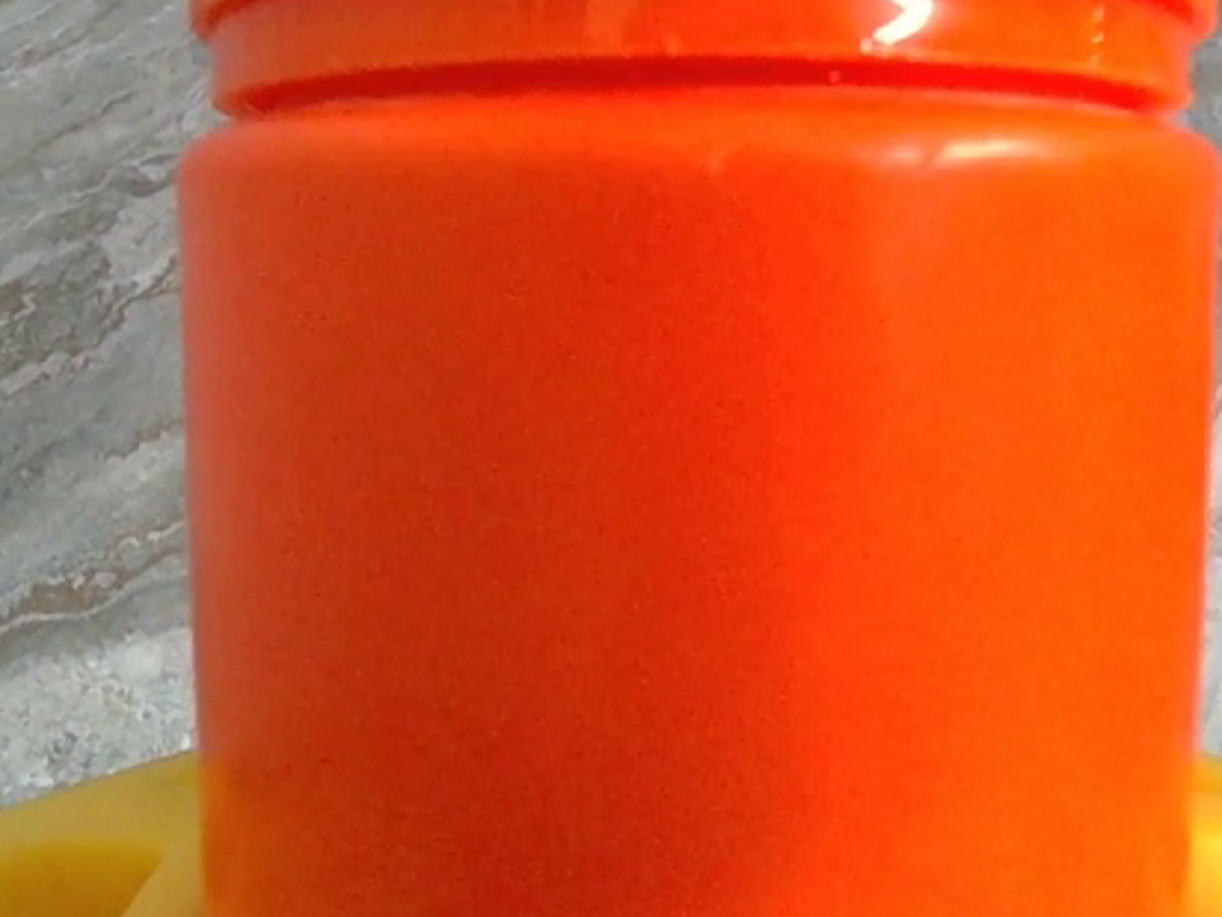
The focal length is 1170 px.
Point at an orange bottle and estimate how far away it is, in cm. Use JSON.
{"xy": [701, 212], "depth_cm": 4.5}
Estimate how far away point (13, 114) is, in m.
0.438
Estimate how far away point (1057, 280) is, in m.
0.048
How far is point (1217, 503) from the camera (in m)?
0.384
